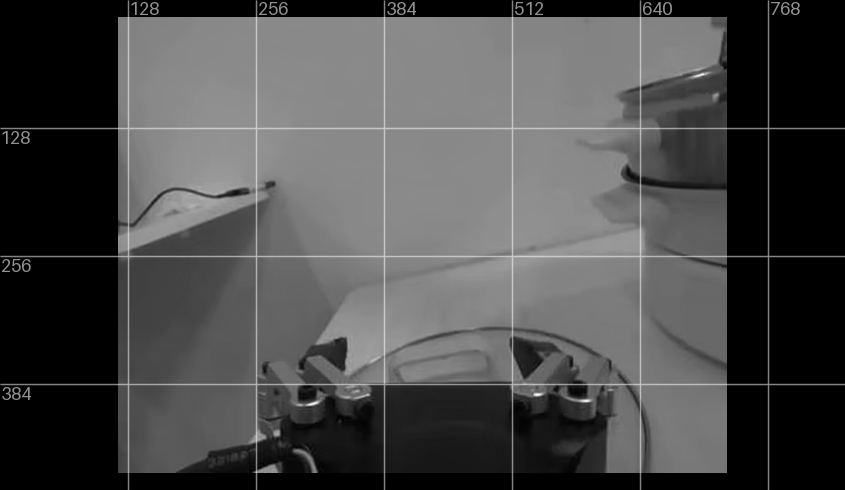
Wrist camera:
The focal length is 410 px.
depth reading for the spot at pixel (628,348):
37 cm
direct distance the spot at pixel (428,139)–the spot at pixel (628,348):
43 cm
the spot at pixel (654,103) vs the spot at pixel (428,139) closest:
the spot at pixel (654,103)
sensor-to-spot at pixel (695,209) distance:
29 cm
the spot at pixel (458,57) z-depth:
62 cm
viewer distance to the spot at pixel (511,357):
40 cm
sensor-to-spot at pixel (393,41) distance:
63 cm
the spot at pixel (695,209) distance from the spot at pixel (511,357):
20 cm
